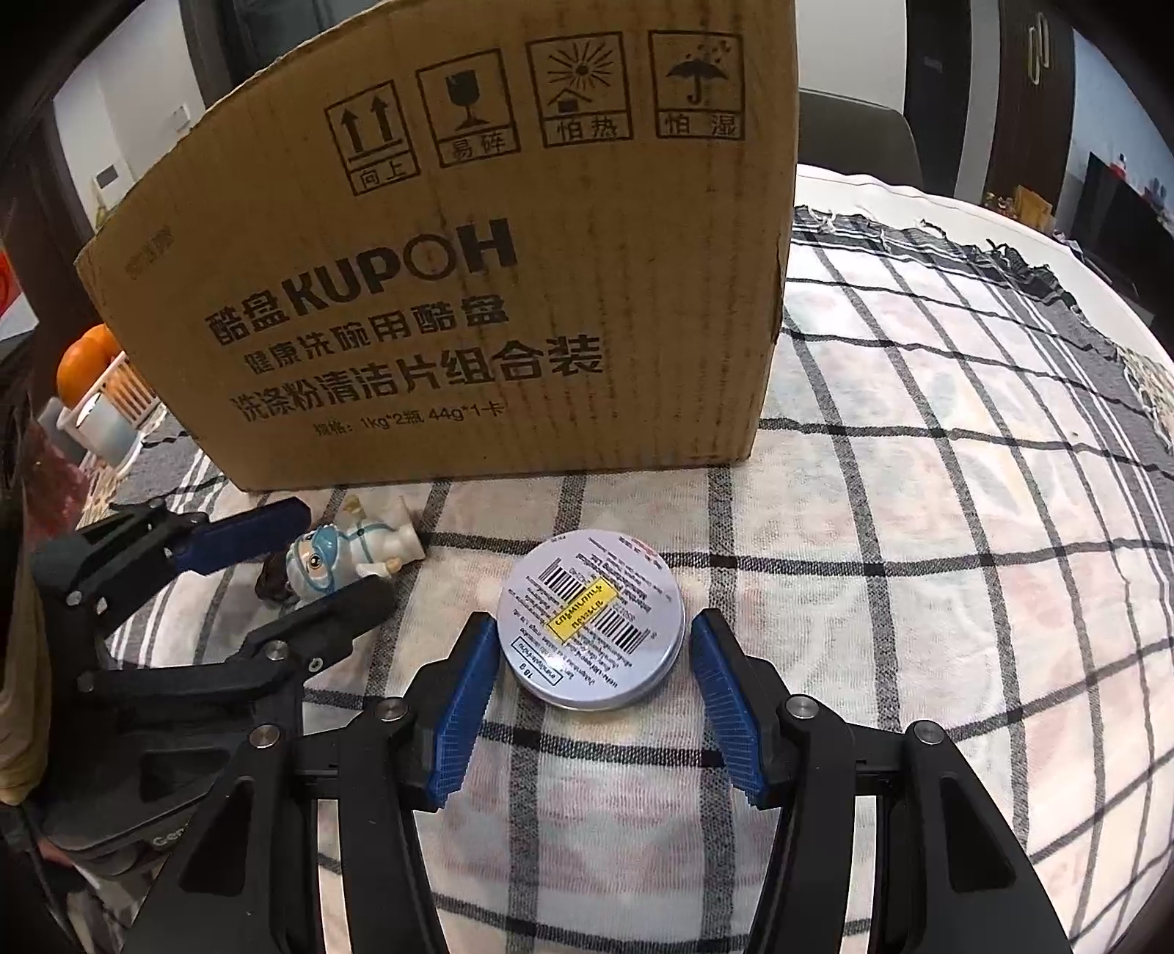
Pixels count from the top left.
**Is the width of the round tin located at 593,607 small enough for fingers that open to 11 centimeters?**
Yes

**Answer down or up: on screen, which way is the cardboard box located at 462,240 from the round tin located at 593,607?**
Up

